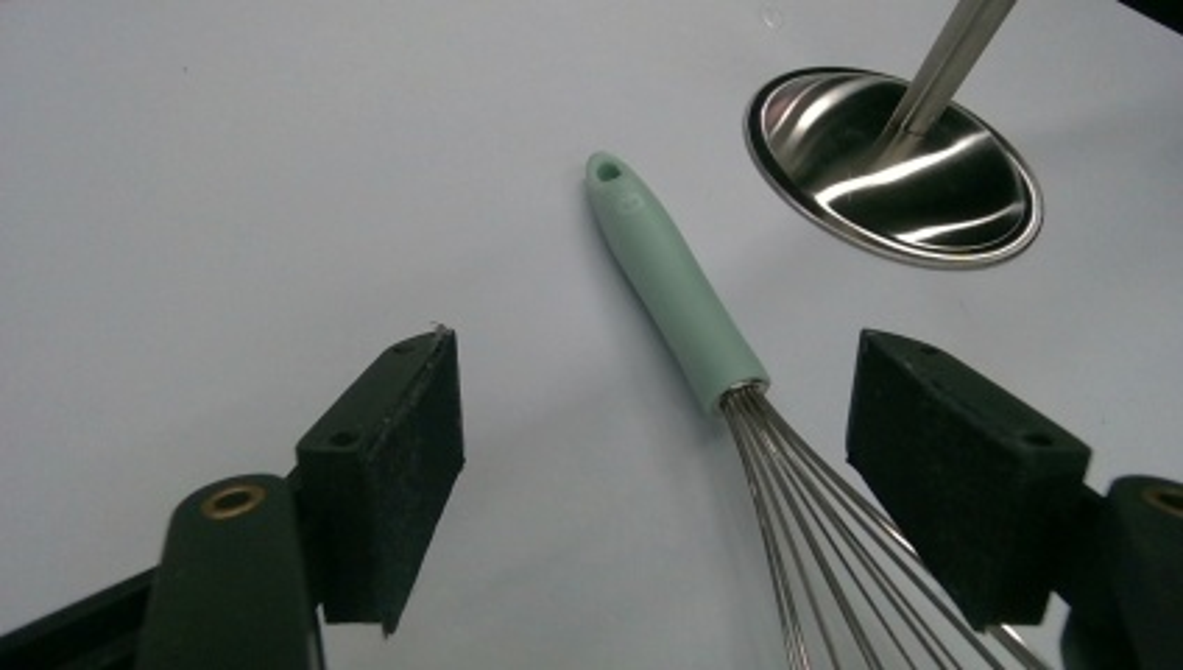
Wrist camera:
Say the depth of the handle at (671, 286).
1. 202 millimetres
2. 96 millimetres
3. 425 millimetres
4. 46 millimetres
1.

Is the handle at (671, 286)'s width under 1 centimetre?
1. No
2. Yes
1.

